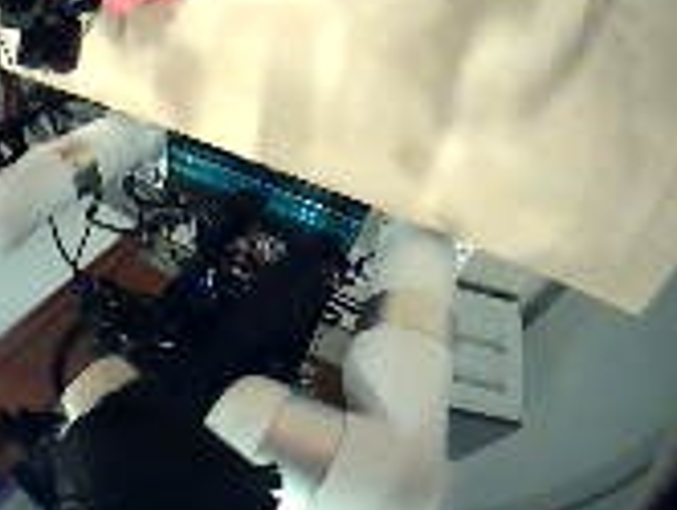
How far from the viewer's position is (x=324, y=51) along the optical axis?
0.239 m

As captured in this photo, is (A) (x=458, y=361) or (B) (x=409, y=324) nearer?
(B) (x=409, y=324)

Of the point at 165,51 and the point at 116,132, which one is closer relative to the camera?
the point at 165,51

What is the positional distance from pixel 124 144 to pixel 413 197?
390mm

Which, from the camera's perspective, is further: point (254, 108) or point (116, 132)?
point (116, 132)

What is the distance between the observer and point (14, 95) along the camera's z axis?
722 millimetres

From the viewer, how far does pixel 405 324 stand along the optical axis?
274mm

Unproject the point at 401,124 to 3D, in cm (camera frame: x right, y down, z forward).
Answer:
(6.3, -11.3, 27.5)

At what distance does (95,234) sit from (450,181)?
1.898m

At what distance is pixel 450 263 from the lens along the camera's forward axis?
1.122 feet

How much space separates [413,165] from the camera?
0.982 feet

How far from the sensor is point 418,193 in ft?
1.048

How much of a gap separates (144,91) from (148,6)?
0.117 metres

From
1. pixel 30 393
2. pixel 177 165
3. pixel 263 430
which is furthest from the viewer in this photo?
pixel 30 393

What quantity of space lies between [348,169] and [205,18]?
8.64 inches

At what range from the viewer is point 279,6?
214 mm

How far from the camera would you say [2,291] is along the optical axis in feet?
3.504

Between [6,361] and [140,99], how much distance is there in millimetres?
1751

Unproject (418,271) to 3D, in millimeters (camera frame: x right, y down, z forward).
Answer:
(77, 17, 316)

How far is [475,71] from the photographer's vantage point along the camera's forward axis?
229 millimetres

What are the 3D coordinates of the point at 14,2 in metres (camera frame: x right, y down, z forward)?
(-0.266, -0.208, 0.098)

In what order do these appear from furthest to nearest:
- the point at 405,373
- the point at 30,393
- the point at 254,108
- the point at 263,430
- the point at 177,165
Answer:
the point at 30,393
the point at 177,165
the point at 254,108
the point at 405,373
the point at 263,430
